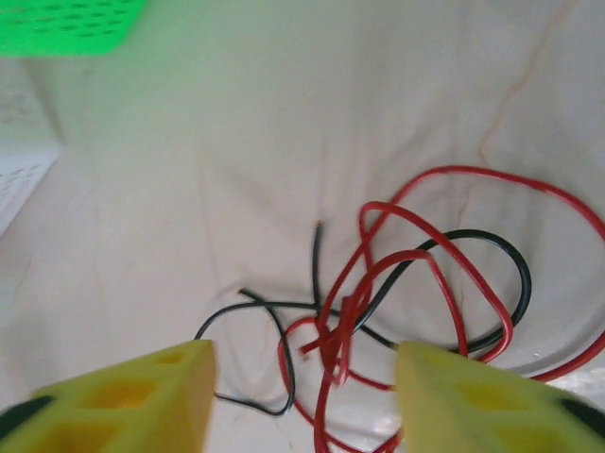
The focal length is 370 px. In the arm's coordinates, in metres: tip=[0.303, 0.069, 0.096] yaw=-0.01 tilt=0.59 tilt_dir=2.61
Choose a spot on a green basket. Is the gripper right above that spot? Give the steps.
Green basket: at (36, 27)
Spot straight below the gripper: (396, 275)
Offset right in the picture ≈ -0.152 m
Offset up in the picture ≈ 0.107 m
Picture right, in the arm's axes = (cos(yaw), sin(yaw)) = (cos(-0.01), sin(-0.01)) = (1.000, -0.010)
Picture up, in the arm's axes = (-sin(yaw), cos(yaw)) = (0.010, 1.000)
Move = offset right × picture right + offset up × picture up = -0.152 × (1.000, -0.010) + 0.107 × (0.010, 1.000) = (-0.151, 0.109) m
New position = tip + move = (0.303, 0.069) + (-0.151, 0.109) = (0.152, 0.178) m
Distance to move = √((-0.151)² + 0.109²) = 0.186 m
Lined up (within 0.02 m)? 0.186 ≥ 0.02, so no
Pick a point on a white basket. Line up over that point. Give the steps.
White basket: at (30, 146)
Spot straight below the gripper: (396, 275)
Offset right in the picture ≈ -0.252 m
Offset up in the picture ≈ 0.057 m
Picture right, in the arm's axes = (cos(yaw), sin(yaw)) = (cos(-0.01), sin(-0.01)) = (1.000, -0.010)
Picture up, in the arm's axes = (-sin(yaw), cos(yaw)) = (0.010, 1.000)
Move = offset right × picture right + offset up × picture up = -0.252 × (1.000, -0.010) + 0.057 × (0.010, 1.000) = (-0.251, 0.060) m
New position = tip + move = (0.303, 0.069) + (-0.251, 0.060) = (0.052, 0.129) m
Distance to move = √((-0.251)² + 0.060²) = 0.258 m
Lined up already (within 0.02 m)? 0.258 ≥ 0.02, so no
